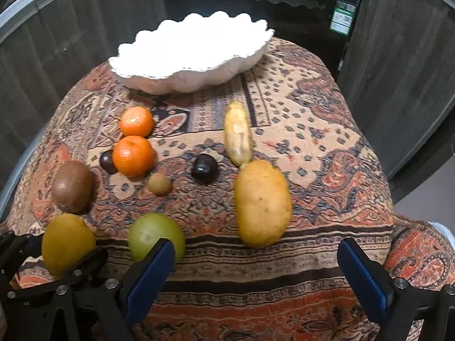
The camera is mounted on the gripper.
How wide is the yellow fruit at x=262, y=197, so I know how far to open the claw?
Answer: Approximately 4.6 cm.
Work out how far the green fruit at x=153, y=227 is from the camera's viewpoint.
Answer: Approximately 13.9 cm.
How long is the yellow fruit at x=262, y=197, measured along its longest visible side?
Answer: Approximately 7.4 cm.
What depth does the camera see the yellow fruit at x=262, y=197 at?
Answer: Approximately 16.5 cm.
